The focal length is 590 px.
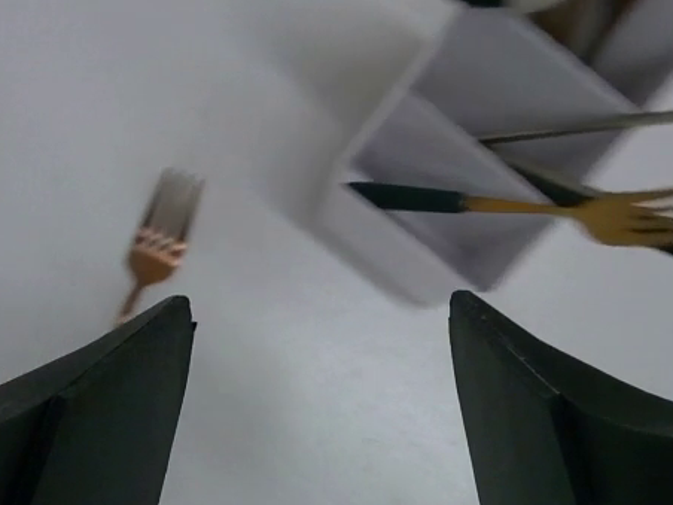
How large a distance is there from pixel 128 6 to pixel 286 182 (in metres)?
0.14

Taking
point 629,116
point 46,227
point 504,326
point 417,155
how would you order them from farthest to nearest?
point 46,227, point 417,155, point 629,116, point 504,326

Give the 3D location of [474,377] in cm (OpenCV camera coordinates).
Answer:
(2.8, 2.6, 12.2)

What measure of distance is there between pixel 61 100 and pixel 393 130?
18.6 centimetres

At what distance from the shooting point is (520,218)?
0.910 feet

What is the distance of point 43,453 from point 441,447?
0.28 metres

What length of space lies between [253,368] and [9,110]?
7.60 inches

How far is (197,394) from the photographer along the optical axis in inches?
12.08

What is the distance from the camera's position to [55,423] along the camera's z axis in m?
0.08

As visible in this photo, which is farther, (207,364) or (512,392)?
(207,364)

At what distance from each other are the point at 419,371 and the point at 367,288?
5.5 cm

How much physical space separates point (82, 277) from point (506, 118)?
23.5cm

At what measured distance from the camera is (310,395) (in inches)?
12.51

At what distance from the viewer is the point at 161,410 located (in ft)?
0.41

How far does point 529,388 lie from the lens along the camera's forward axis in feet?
0.28

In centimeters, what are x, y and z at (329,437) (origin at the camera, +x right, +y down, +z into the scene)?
(-0.3, 9.8, 31.5)

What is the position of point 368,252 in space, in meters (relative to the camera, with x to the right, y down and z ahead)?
(0.018, 0.000, 0.322)

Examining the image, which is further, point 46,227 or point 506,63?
point 46,227

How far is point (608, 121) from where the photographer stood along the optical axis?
0.26 m

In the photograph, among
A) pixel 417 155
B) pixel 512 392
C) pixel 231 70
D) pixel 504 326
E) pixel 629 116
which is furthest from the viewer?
pixel 231 70

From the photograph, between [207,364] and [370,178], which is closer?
[207,364]

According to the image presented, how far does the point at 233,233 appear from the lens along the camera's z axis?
0.33m

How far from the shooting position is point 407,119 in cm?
27.3
